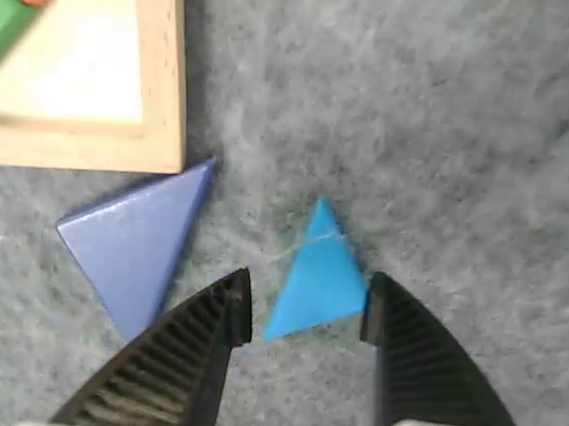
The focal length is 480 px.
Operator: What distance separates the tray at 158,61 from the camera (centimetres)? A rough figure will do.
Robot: 11 cm from the camera.
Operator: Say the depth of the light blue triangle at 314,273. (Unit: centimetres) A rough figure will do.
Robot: Its depth is about 14 cm.
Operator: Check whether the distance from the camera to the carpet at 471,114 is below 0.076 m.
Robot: No.
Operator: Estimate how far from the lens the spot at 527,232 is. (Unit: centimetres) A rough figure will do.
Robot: Maybe 13 cm.
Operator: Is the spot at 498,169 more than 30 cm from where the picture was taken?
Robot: No.
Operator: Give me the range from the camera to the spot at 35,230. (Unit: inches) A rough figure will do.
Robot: Somewhere near 5 in.
